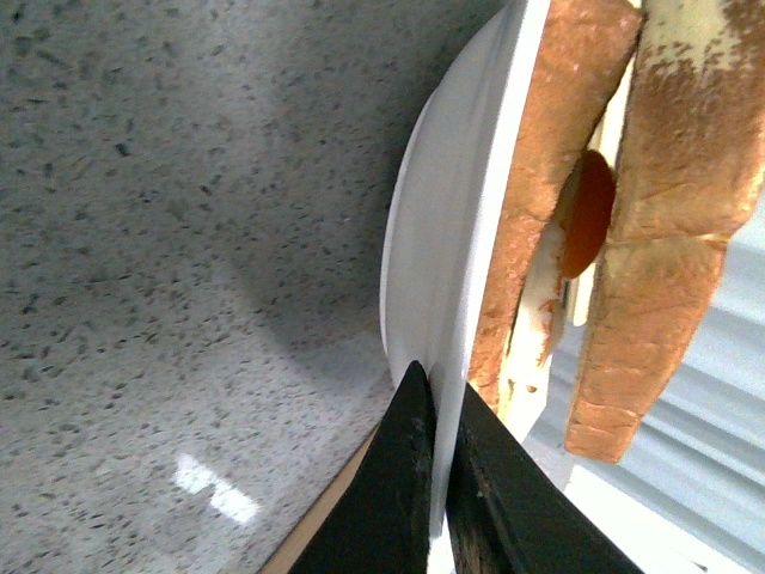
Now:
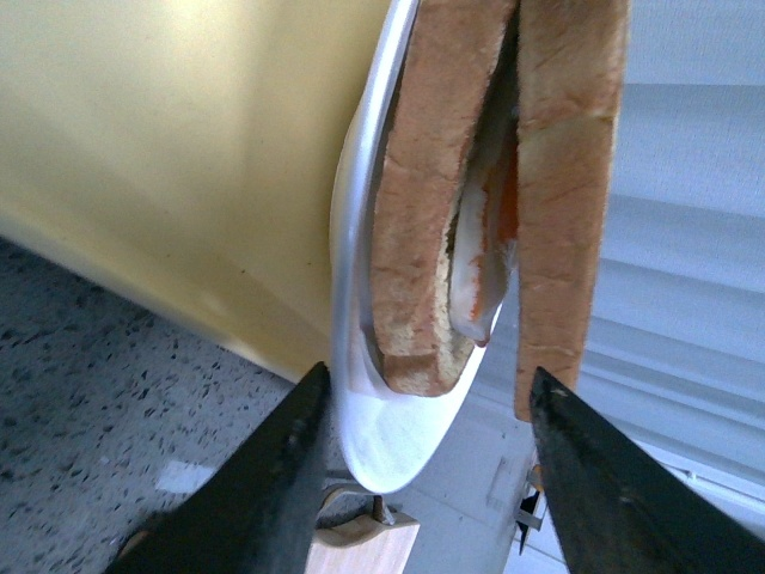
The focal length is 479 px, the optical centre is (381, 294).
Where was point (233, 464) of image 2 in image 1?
on the gripper
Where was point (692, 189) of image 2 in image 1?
out of view
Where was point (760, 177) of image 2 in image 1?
out of view
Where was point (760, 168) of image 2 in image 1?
out of view
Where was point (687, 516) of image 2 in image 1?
on the gripper
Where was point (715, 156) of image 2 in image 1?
out of view
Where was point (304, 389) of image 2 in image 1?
on the gripper
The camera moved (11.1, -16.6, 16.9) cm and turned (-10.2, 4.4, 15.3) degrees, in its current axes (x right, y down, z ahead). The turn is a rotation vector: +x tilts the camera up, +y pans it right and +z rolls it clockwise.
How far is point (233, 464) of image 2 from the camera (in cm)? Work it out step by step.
Match in image 1: it moves with the camera, so can't triangulate
Depth by eye ≈ 7.1 cm
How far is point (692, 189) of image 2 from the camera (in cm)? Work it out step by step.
Match in image 1: out of view, so can't triangulate
Depth by eye ≈ 33.1 cm
